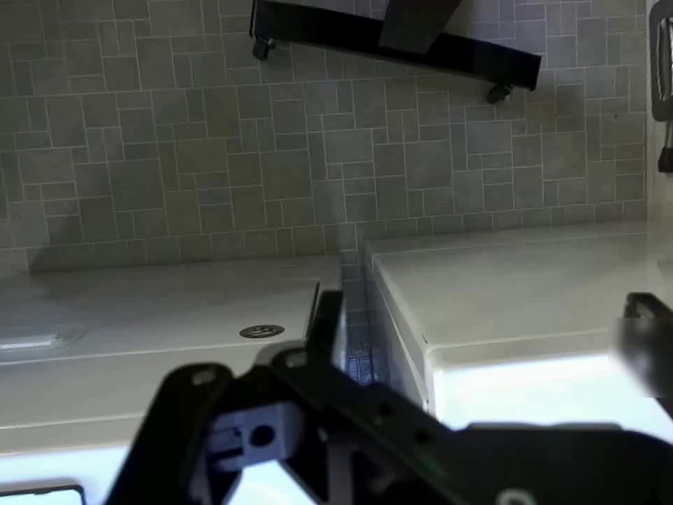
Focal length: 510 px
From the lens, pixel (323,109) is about 89 cm away.
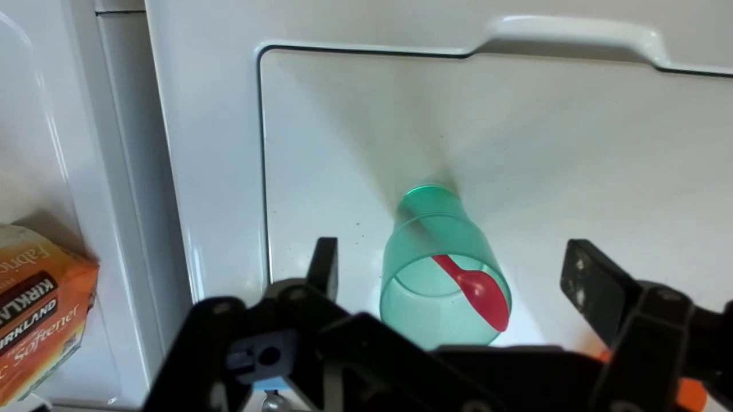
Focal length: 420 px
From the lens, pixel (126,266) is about 46 cm away.
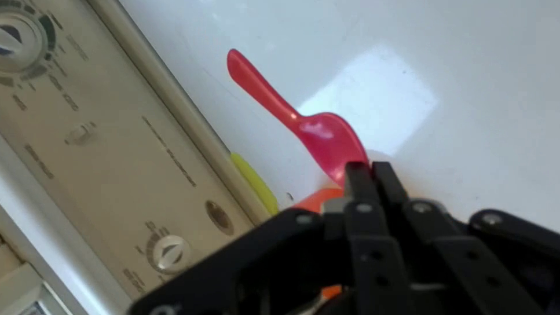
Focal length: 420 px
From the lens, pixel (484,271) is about 9 cm away.
